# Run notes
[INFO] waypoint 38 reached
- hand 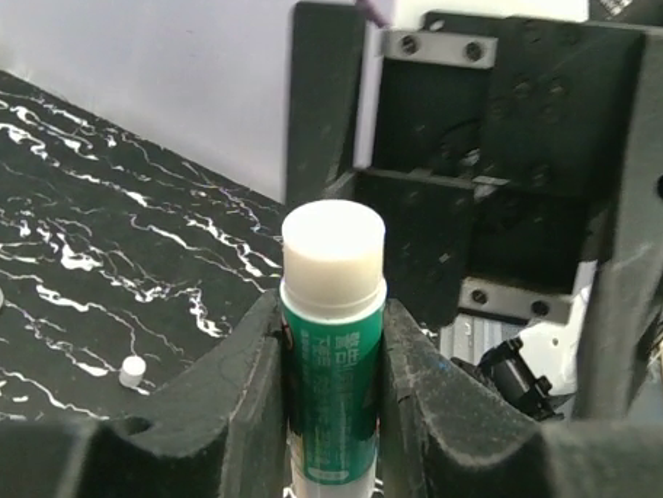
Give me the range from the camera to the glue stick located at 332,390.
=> approx. 4.5 inches
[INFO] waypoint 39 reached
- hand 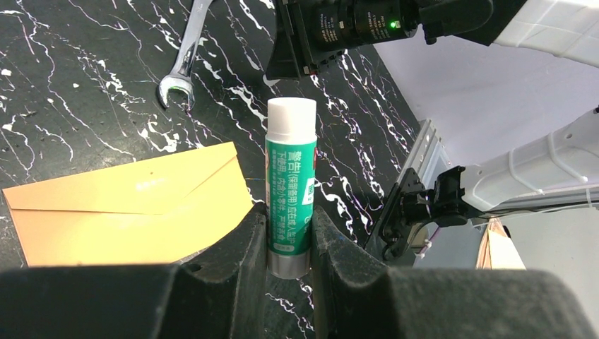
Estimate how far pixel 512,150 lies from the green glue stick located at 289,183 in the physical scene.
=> approx. 17.8 inches
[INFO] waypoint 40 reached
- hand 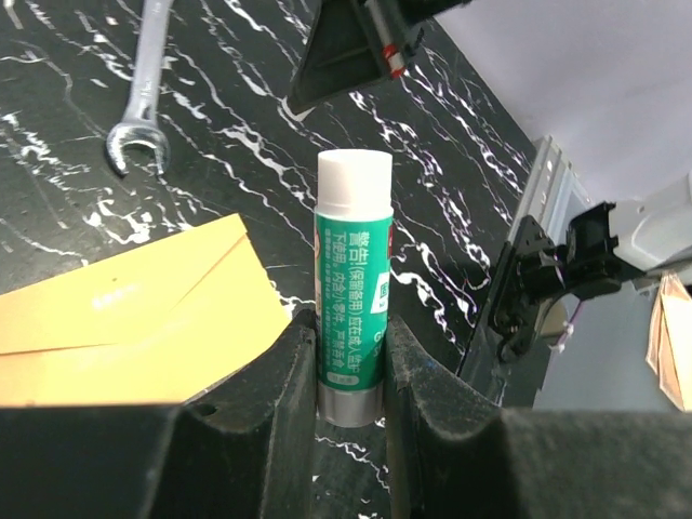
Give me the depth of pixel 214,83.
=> approx. 16.2 inches
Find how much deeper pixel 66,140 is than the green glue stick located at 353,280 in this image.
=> approx. 8.4 inches
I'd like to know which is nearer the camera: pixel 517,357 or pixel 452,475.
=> pixel 452,475
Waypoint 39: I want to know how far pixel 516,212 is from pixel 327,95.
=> approx. 23.9 inches
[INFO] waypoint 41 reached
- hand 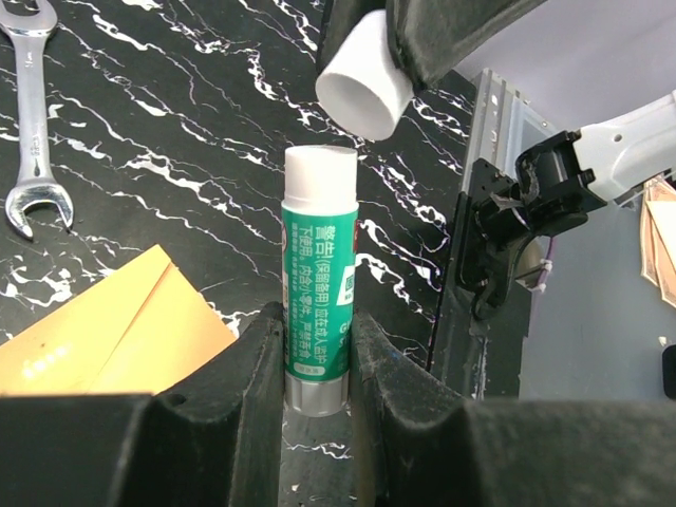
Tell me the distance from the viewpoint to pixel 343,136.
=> approx. 20.2 inches
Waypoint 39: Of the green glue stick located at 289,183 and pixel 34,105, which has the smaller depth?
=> the green glue stick located at 289,183
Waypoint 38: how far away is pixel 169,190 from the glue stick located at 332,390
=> approx. 27.7 inches
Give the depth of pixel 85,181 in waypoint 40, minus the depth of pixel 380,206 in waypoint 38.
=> 4.9 inches
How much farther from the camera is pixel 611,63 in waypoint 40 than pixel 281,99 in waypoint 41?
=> 5.8 inches
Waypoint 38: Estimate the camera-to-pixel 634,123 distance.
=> approx. 6.3 inches
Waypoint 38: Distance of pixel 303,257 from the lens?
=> approx. 4.0 inches
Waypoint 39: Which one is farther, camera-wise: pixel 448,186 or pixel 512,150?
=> pixel 448,186
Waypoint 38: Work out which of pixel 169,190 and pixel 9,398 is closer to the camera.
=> pixel 9,398
